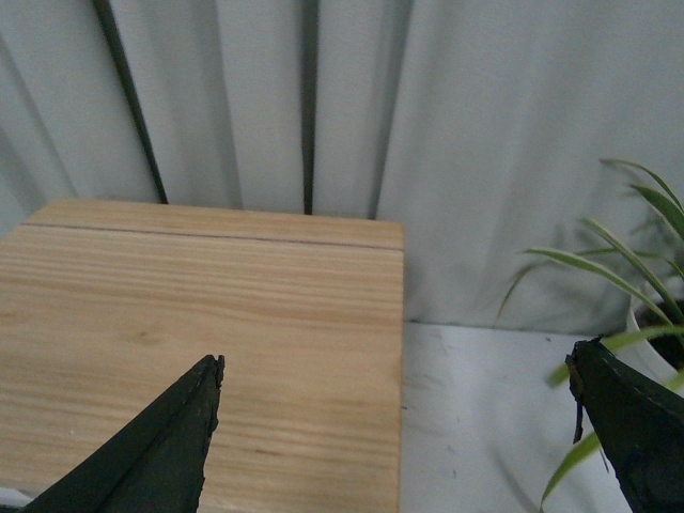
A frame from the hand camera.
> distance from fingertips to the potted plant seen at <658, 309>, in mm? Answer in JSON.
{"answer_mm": 418}
